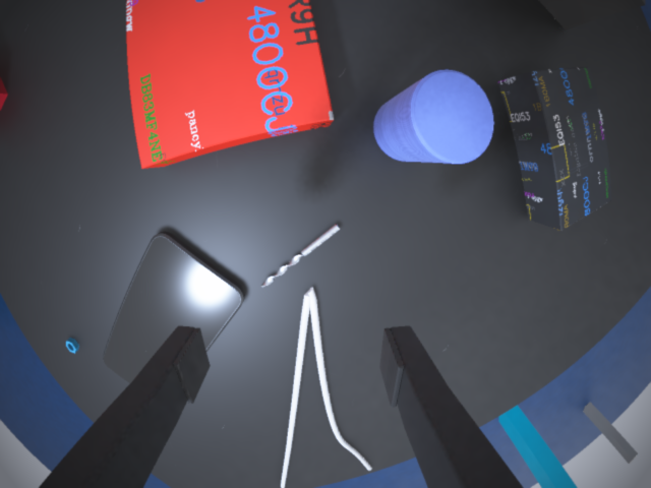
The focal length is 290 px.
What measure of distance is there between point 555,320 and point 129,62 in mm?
407

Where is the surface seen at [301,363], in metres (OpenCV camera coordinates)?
(-0.018, 0.089, 0.201)

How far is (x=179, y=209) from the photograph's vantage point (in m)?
0.168

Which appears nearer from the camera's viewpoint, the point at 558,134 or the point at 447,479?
the point at 447,479

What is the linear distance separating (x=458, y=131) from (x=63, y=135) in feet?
0.850

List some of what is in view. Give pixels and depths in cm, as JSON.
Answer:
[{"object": "box", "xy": [222, 74], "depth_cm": 12.1}, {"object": "nut", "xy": [72, 345], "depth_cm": 18.5}, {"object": "cylinder", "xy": [436, 120], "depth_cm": 10.1}, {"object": "phone", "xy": [169, 303], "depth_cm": 17.7}]

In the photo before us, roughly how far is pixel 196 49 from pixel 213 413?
0.281 metres

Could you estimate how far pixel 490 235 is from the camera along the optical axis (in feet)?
0.616

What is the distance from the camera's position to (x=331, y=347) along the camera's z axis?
0.668ft

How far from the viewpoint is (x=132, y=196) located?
0.162m

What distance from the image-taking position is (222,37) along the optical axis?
11.5 cm

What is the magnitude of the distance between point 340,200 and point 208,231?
0.086m

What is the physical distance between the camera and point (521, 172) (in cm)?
17.5

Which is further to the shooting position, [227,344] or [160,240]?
[227,344]

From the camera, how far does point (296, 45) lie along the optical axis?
0.120 metres

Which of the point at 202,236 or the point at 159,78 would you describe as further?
the point at 202,236

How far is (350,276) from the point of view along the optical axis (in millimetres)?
188

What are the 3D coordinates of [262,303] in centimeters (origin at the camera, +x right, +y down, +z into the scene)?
(-4.3, 4.1, 19.0)
